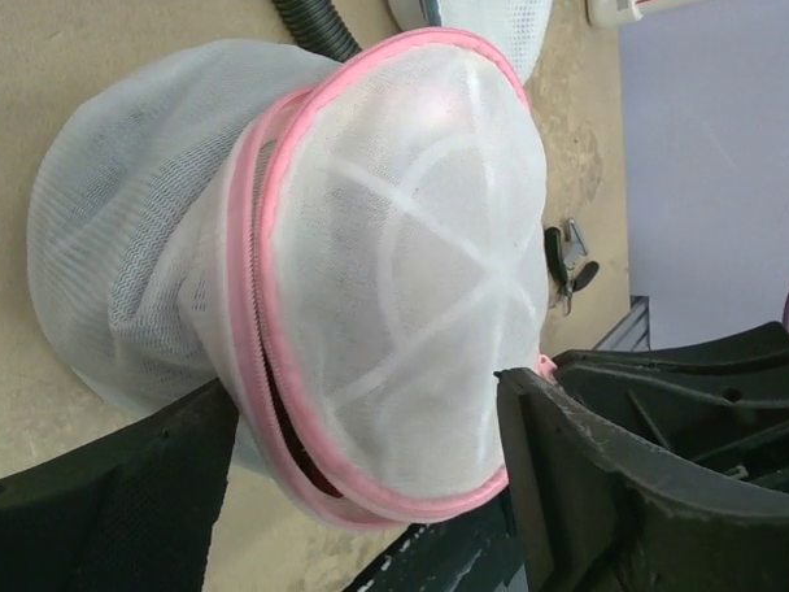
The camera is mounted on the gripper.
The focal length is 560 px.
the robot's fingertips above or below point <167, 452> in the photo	Above.
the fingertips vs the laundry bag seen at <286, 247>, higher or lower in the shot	Lower.
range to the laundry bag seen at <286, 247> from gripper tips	4.4 centimeters.
